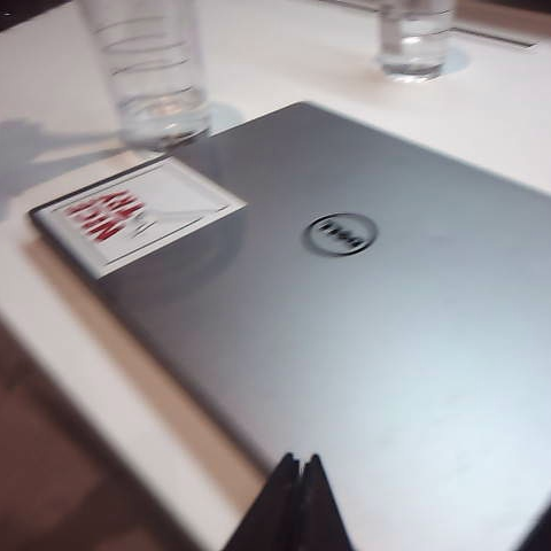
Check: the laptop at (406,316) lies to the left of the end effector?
no

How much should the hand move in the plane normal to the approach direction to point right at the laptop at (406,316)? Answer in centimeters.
3.1 centimeters right and 6.1 centimeters down

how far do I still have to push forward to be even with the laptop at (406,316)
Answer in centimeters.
13.4 centimeters

